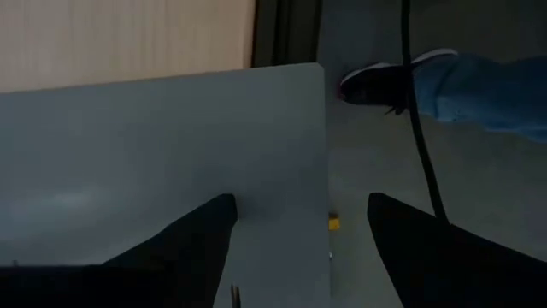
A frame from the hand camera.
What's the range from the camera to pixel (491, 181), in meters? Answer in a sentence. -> Along the camera's viewing axis, pixel (491, 181) is 0.652 meters out.
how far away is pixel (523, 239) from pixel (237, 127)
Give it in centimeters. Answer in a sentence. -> The segment joining pixel (237, 127) and pixel (523, 239) has a length of 86.8 centimeters.
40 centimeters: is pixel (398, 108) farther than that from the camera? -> yes
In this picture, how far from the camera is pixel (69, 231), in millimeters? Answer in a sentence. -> The range from the camera to pixel (69, 231) is 124 millimeters.
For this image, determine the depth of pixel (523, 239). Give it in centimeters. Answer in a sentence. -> In this image, the depth of pixel (523, 239) is roughly 66.8 centimeters.
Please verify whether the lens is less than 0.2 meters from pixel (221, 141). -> yes
